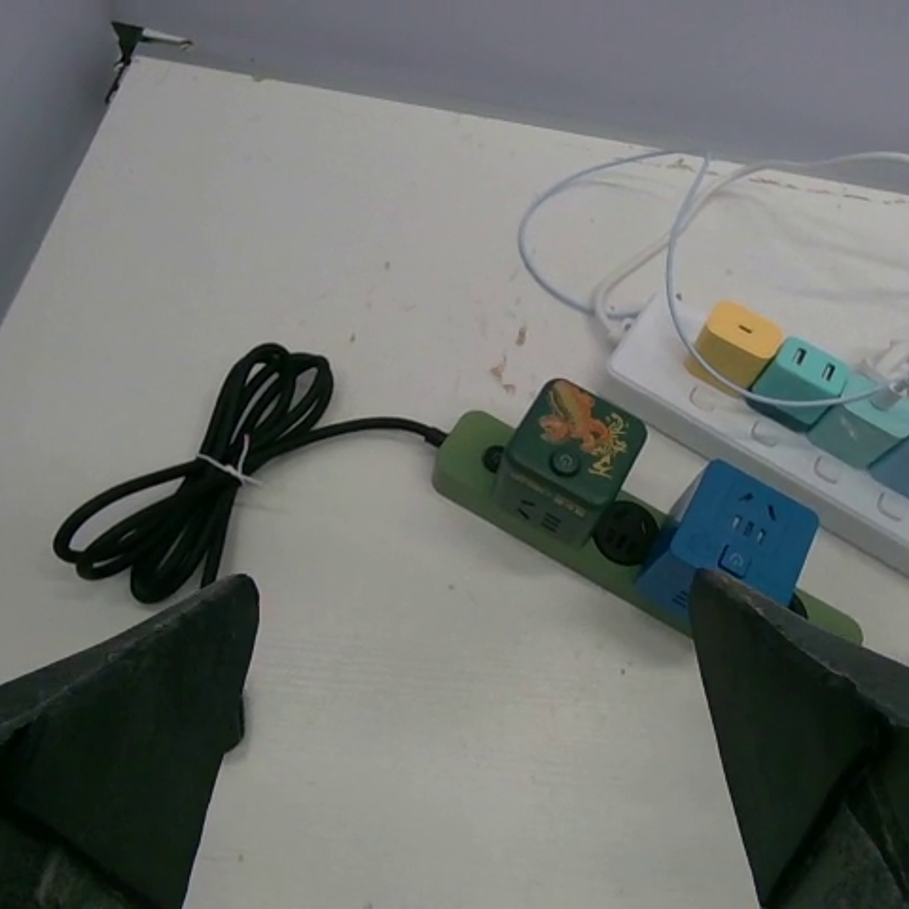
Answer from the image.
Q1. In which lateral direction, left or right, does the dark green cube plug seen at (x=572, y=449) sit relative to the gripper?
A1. Right.

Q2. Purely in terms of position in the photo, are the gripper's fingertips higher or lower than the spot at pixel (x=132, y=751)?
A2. Higher.

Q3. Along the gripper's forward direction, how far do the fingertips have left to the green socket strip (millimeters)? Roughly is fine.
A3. 180mm.

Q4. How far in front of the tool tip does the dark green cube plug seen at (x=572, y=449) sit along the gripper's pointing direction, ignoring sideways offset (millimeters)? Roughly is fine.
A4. 152mm.

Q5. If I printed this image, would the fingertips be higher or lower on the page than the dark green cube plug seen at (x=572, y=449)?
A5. Lower.

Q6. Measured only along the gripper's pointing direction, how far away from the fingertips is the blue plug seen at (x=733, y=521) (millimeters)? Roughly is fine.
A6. 124mm.

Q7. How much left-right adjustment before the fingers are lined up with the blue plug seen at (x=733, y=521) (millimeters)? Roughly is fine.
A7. Right: 109mm.

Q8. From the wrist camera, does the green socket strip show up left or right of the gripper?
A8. Left.

